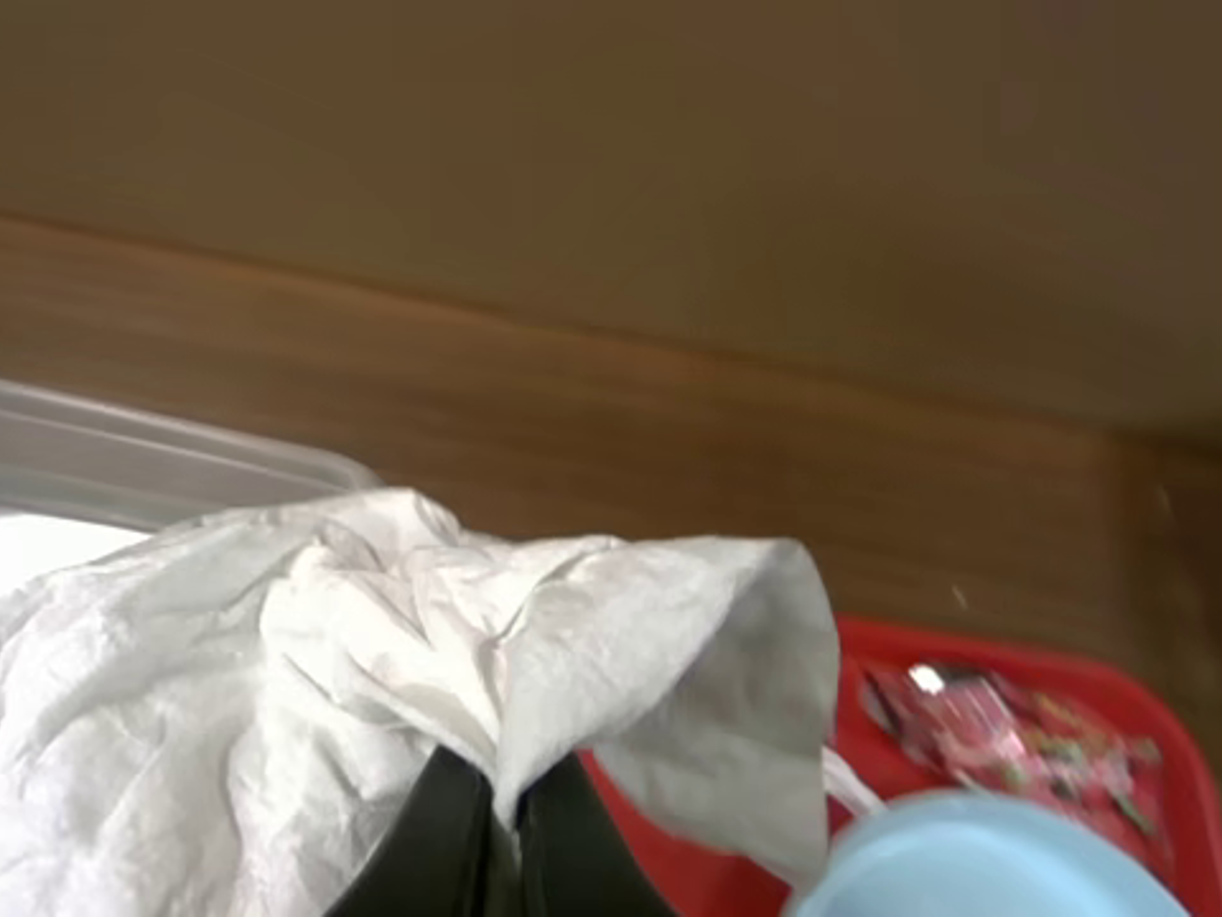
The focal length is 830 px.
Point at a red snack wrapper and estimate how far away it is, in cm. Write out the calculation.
Location: (996, 734)
Endpoints: (868, 676), (1158, 806)
Apparent size = sqrt((1158 - 868)^2 + (806 - 676)^2) = 318 px
Physical size: about 12.4 cm
Distance = focal length * physical size / apparent size = 830 * 12.4 / 318 = 32.4 cm
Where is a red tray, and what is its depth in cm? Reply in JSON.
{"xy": [711, 882], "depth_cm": 31.6}
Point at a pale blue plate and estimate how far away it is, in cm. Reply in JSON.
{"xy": [961, 854], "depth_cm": 32.4}
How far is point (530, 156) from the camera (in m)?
0.33
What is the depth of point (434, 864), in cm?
6.1
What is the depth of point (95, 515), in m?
0.36
